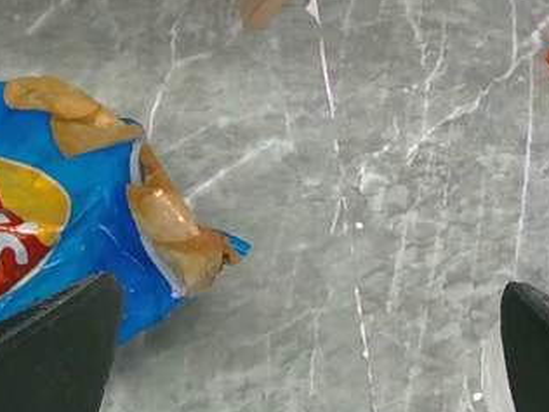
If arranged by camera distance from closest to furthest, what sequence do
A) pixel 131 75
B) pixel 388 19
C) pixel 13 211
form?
1. pixel 13 211
2. pixel 131 75
3. pixel 388 19

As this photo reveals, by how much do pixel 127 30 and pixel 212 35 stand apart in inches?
2.18

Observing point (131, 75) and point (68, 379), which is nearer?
point (68, 379)

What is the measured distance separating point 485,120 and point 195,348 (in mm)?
302

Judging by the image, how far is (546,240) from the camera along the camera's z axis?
527 millimetres

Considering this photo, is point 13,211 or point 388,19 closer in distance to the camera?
point 13,211

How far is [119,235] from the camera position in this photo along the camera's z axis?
0.280 meters

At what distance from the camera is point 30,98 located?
33.8 centimetres

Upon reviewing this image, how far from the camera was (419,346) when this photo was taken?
44.4cm

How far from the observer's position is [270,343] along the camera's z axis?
40.0 cm

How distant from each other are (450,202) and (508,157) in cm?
8.1

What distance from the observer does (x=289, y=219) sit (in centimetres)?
43.0

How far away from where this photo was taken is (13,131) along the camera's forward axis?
1.066 ft

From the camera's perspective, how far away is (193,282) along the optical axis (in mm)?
282

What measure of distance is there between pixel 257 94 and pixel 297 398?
194 millimetres

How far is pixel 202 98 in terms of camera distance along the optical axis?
1.407 ft

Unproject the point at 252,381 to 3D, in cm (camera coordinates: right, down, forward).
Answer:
(-1.2, 10.0, 38.9)

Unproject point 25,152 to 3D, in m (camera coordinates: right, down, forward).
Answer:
(-0.112, -0.024, 0.317)

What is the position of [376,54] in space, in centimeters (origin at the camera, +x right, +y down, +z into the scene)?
(7.6, -11.3, 50.4)

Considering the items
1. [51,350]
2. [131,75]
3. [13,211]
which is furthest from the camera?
[131,75]

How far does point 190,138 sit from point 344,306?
0.465 feet

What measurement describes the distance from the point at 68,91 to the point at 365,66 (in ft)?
0.751

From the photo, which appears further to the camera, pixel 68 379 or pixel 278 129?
pixel 278 129
